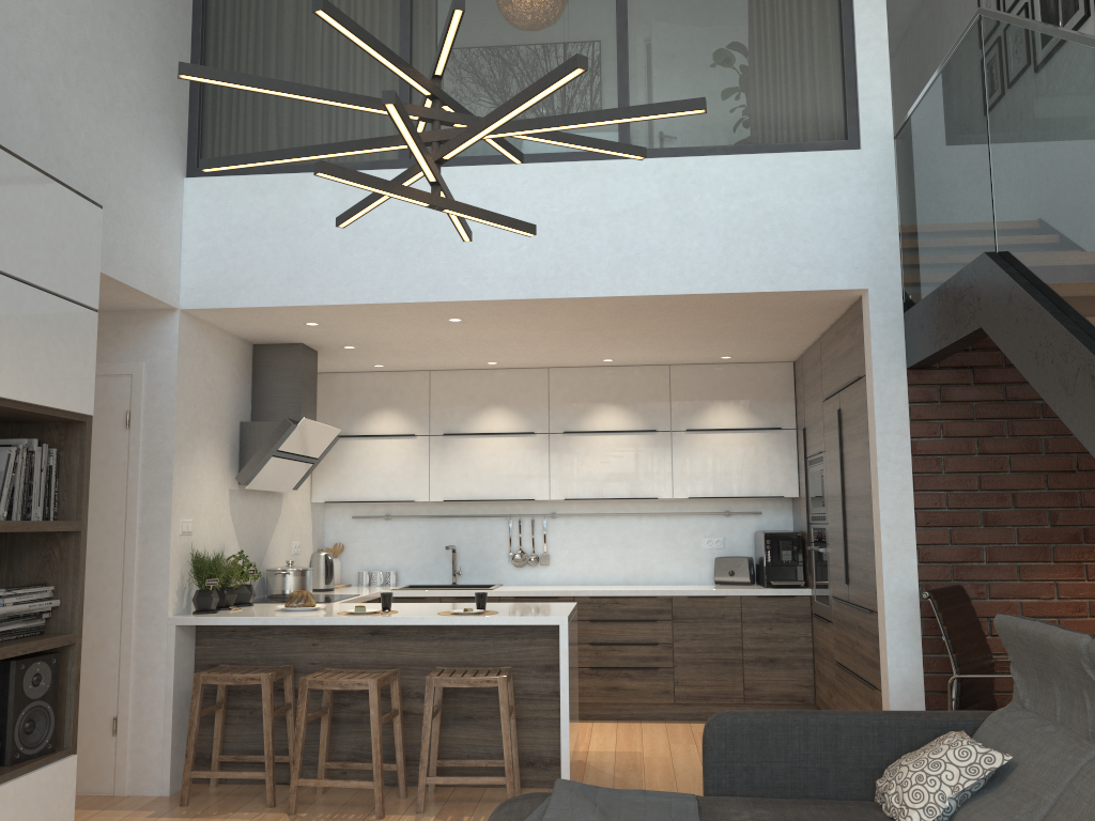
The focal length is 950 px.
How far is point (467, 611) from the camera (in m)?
4.676
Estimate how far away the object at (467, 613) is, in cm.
472.5
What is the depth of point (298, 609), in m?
4.996
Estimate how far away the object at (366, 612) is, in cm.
479.8
